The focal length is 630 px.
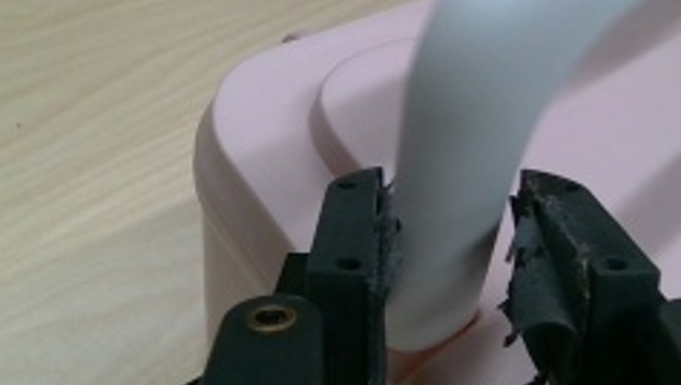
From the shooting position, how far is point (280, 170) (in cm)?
16.1

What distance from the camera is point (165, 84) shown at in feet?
1.094

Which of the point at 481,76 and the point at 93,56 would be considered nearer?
the point at 481,76

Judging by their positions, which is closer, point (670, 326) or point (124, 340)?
point (670, 326)

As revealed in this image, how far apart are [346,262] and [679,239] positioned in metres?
0.127

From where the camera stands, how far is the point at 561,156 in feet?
0.571

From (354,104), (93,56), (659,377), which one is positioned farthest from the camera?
(93,56)

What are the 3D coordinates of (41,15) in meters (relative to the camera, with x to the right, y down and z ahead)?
(-0.157, -0.094, 0.346)

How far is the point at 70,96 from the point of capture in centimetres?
31.8

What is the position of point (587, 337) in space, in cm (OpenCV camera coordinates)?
(3.1, 1.8, 7.5)

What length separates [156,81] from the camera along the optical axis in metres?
0.333

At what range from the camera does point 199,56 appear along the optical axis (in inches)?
13.78

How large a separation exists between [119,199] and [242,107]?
14.1 cm

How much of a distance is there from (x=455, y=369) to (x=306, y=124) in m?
0.084

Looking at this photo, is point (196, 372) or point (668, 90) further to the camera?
point (196, 372)

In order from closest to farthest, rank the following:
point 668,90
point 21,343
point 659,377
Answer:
point 659,377, point 668,90, point 21,343

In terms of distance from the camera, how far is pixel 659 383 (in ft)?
0.224

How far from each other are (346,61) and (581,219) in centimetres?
11.1

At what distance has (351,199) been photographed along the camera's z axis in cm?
9.8

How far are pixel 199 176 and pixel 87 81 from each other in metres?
0.186

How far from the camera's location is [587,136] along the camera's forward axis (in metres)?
0.180

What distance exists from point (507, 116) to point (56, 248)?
0.237 m

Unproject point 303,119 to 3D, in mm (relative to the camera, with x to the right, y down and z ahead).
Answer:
(-10, -20, 173)
